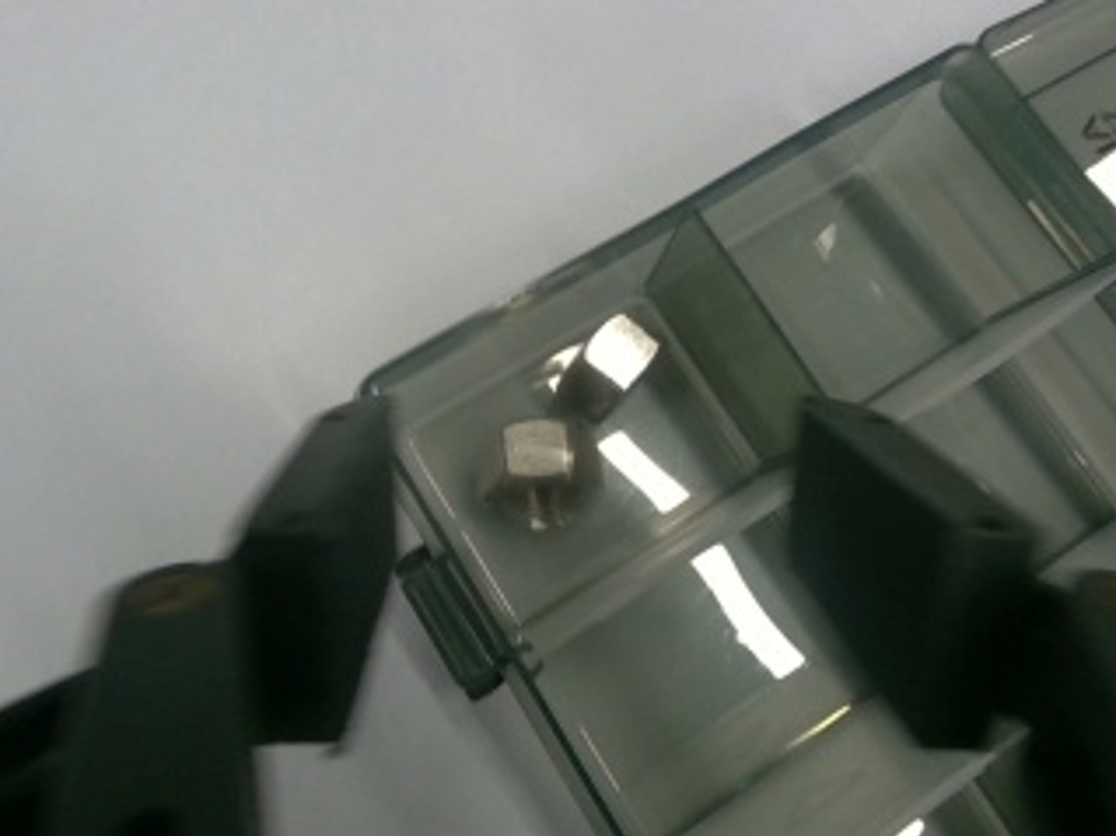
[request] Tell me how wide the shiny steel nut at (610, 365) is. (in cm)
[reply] 1.0 cm
